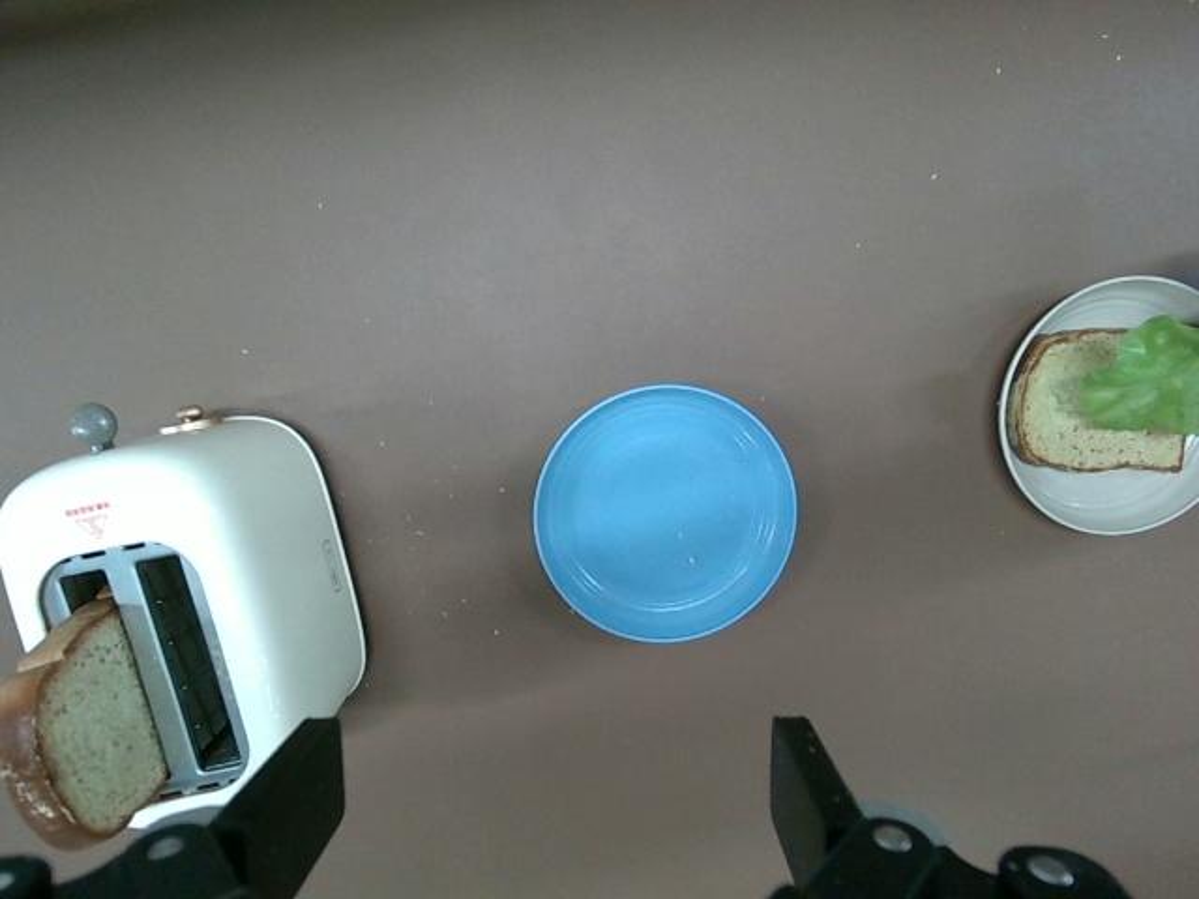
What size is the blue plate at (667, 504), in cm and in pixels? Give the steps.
Real size ~ 19.9 cm
Edge pixels: (534, 514), (797, 514)
Size in the image = 797 - 534 = 263 px
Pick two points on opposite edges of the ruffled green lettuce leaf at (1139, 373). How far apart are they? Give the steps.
Real size ~ 7.6 cm
Edge pixels: (1139, 326), (1139, 429)
Size in the image = 429 - 326 = 103 px
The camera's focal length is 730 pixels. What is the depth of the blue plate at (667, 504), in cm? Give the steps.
Distance = focal length * real size / size in the image = 730 * 19.9 / 263 = 55.2 cm
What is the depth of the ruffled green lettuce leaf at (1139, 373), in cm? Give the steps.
Distance = focal length * real size / size in the image = 730 * 7.6 / 103 = 53.9 cm
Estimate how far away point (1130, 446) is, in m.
0.553
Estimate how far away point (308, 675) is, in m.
0.449
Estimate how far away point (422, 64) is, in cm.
51.0
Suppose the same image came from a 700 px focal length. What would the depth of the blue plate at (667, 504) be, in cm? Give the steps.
Distance = focal length * real size / size in the image = 700 * 19.9 / 263 = 53.0 cm
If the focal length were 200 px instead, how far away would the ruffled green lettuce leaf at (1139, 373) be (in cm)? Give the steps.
Distance = focal length * real size / size in the image = 200 * 7.6 / 103 = 14.8 cm
